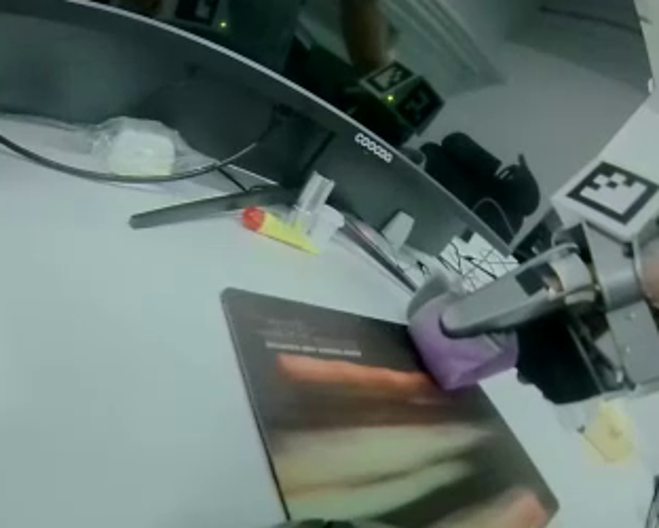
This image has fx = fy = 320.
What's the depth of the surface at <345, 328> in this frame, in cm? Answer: About 22.5 cm from the camera.
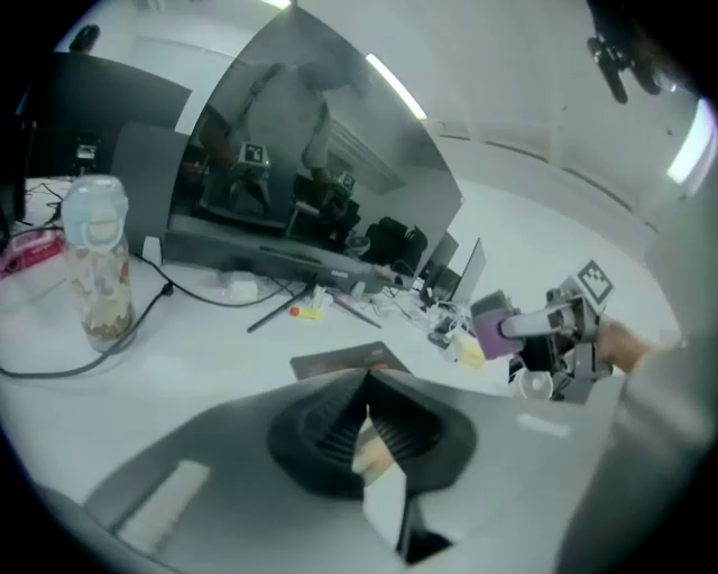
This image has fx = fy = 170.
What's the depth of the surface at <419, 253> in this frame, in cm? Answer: About 50.5 cm from the camera.
